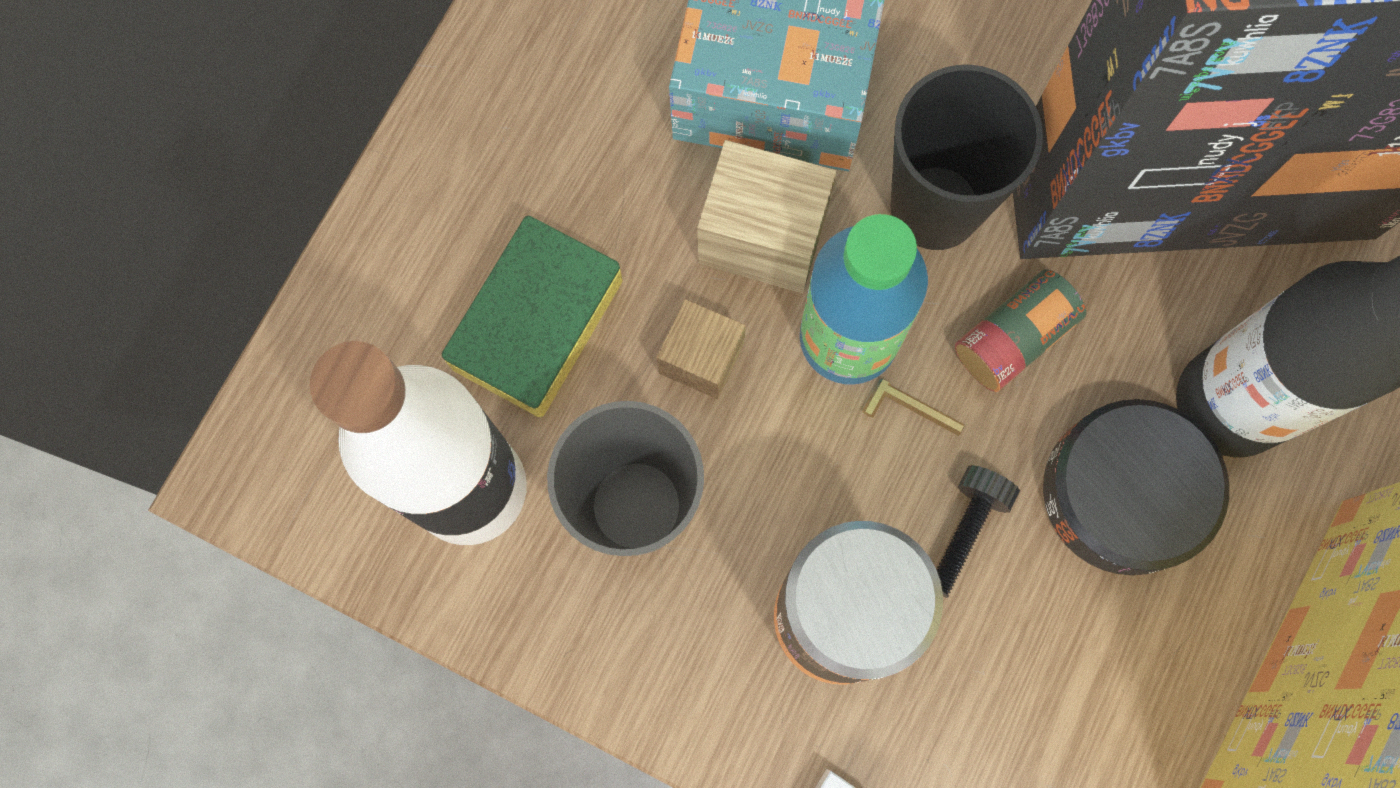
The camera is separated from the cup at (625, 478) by 0.697 m.
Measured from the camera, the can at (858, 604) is 0.564 m away.
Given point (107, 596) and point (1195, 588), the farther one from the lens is point (107, 596).
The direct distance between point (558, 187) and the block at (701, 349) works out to 0.132 m.
